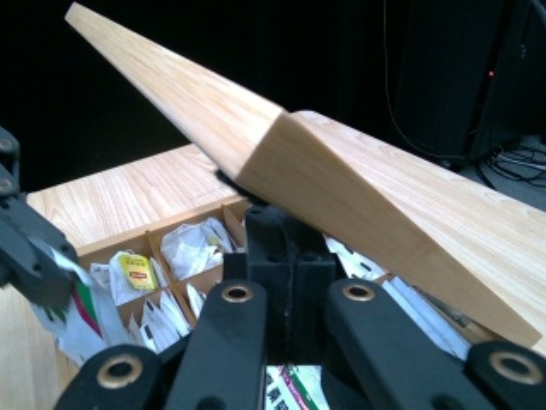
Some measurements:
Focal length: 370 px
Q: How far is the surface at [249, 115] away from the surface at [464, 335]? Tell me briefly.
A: Best guess: 21.4 centimeters.
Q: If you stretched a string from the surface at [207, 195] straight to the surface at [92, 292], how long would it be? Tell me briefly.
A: approx 35.6 centimeters
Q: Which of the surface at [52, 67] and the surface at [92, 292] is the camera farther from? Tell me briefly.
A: The surface at [52, 67], it's more distant.
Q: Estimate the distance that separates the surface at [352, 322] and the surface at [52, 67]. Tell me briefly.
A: It's about 101.9 centimeters.
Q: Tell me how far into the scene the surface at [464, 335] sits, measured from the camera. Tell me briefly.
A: It's about 21.8 centimeters away.
